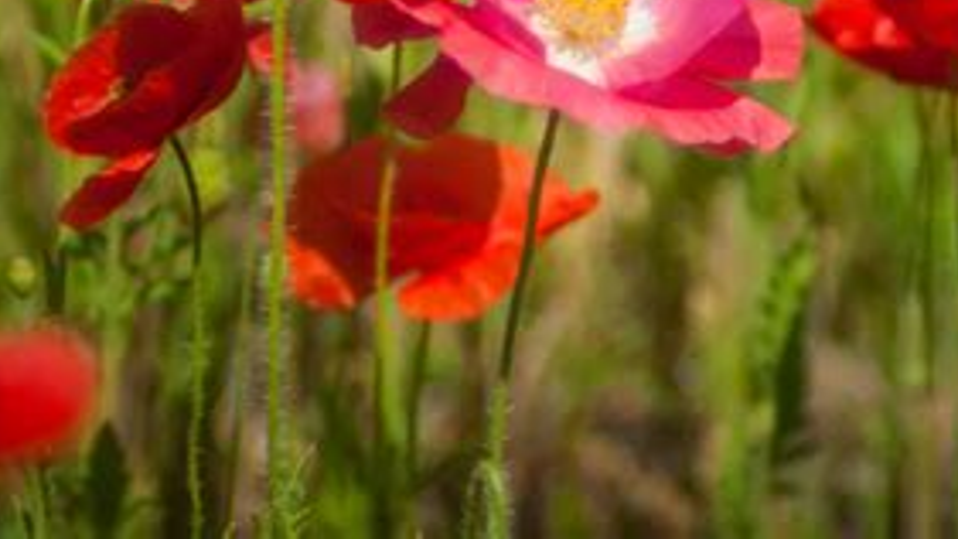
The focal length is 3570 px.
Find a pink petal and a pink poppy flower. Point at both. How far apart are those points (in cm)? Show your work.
Pink petal: pixel (611, 104), depth: about 60.7 cm
Pink poppy flower: pixel (618, 15), depth: about 65.7 cm
Offset across the image: about 1.5 cm
Depth offset = 65.7 - 60.7 = 5.0 cm
Total distance = sqrt(offset across the image^2 + depth offset^2) = sqrt(1.5^2 + 5.0^2) = 5.2 cm
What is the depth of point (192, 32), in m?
0.622
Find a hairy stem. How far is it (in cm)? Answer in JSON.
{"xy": [281, 192], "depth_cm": 61.2}
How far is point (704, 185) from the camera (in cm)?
97.4
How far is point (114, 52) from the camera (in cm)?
62.9
